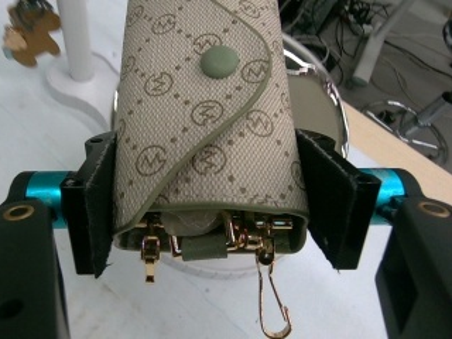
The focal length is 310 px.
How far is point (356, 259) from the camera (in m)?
0.080
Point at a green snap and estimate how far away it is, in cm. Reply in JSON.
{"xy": [221, 60], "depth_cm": 9.3}
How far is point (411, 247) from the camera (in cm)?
6.4
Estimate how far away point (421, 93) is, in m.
1.445
